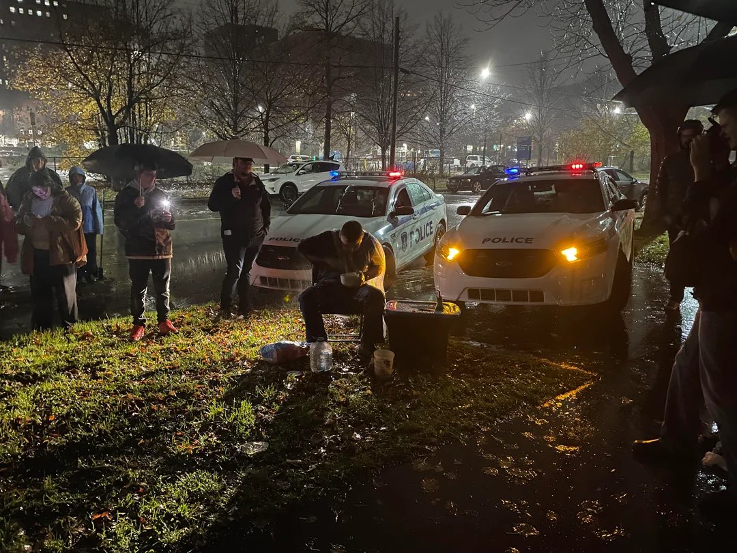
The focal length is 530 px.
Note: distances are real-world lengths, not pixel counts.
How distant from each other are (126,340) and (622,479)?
484cm

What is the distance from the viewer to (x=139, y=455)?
3408 mm

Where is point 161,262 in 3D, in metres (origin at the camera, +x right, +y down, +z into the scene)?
(-2.26, -0.15, 5.77)

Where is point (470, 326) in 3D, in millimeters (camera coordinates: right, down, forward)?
(1234, 607, 6410)

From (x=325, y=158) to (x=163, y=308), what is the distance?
2381 cm

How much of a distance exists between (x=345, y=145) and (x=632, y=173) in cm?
3038

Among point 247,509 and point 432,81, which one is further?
point 432,81

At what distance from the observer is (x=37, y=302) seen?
6.00 m

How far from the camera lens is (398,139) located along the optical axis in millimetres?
40250

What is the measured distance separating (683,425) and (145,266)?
16.7 feet

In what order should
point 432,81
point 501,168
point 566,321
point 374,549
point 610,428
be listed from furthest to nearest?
point 432,81, point 501,168, point 566,321, point 610,428, point 374,549

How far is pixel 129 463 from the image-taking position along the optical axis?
3.29 meters

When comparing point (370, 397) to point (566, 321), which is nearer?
point (370, 397)

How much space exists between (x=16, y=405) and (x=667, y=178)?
6113 millimetres

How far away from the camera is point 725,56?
2936mm

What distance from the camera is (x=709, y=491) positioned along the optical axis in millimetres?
3010

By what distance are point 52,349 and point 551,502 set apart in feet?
16.1

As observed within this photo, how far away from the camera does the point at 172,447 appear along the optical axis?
3473 mm

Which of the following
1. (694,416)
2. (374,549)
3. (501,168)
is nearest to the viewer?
(374,549)

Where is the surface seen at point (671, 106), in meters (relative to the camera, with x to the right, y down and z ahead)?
(2.15, -1.21, 3.76)

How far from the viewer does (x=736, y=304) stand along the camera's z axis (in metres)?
2.51

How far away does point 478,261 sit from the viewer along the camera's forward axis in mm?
5938
